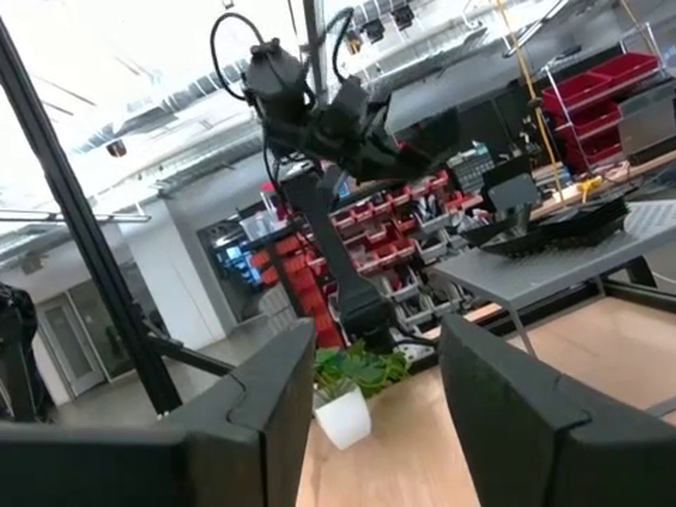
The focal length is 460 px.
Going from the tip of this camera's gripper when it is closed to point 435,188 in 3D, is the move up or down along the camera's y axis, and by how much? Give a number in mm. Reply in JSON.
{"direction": "up", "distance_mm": 336}

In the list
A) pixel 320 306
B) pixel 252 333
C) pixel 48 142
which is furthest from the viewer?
pixel 252 333

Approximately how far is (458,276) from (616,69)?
380.2 centimetres

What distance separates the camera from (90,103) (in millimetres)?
3571

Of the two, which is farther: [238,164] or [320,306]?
[238,164]

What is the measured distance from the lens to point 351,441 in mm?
581

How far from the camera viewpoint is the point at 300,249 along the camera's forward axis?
8.583 feet

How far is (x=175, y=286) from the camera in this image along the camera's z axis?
15.804 ft

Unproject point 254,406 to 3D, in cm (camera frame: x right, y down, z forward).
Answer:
(-1.2, 2.1, 6.3)

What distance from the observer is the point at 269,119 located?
56.7 cm

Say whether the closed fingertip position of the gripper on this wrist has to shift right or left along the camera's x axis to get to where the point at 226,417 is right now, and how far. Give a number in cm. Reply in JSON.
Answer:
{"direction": "left", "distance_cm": 2.3}

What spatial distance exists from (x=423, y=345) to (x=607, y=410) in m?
0.702

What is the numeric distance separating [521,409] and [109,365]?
506.0cm

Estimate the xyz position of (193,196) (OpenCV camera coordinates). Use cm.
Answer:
(-154.4, -60.8, 486.2)

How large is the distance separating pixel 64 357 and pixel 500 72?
5.076 metres

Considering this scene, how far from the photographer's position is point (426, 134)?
0.544 m

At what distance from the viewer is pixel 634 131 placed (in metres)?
2.384

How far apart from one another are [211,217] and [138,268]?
0.951 meters

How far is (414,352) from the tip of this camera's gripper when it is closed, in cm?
64.9

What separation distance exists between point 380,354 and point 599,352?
11.72 inches

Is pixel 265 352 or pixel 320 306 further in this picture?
pixel 320 306

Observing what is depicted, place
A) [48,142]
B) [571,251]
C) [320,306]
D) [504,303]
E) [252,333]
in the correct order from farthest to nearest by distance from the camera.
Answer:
[252,333] → [320,306] → [48,142] → [571,251] → [504,303]

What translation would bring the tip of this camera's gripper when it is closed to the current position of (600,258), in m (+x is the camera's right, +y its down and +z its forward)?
(0.219, -0.015, 0.290)

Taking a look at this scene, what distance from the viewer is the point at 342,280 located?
0.744m

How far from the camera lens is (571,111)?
11.594ft

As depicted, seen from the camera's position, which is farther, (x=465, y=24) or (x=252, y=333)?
(x=252, y=333)

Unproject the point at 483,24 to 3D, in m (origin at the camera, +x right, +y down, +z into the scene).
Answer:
(1.351, -2.123, 4.266)
